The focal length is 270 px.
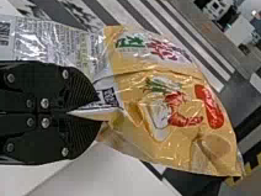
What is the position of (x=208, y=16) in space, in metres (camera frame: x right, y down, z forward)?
(2.549, -2.661, 8.533)

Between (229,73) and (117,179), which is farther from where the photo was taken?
(229,73)

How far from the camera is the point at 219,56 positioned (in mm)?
5806

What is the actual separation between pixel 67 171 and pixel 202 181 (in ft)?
5.65

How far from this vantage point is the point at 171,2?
6.38 meters

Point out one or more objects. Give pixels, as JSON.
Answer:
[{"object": "snack bag", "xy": [163, 103]}]

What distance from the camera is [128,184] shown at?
0.48 m

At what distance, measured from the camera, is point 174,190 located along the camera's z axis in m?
1.68

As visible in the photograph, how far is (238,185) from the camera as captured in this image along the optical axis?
2.12 metres

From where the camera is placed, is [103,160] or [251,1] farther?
[251,1]

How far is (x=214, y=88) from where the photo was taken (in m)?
3.84

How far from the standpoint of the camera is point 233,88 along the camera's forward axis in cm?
460.3

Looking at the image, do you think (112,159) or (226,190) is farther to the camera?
(226,190)

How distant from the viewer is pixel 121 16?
342.1 cm

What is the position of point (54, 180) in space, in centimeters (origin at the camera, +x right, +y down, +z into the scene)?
(-10.6, 11.9, 40.4)

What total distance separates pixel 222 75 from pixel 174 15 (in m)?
1.79

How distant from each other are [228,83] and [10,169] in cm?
469.1

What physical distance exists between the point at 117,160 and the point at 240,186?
1968 mm
